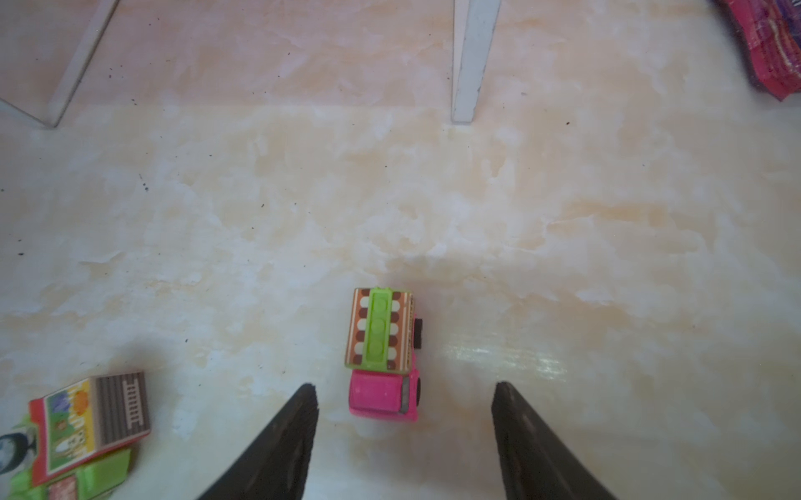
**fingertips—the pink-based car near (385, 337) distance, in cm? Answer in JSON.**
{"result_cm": 2.2}

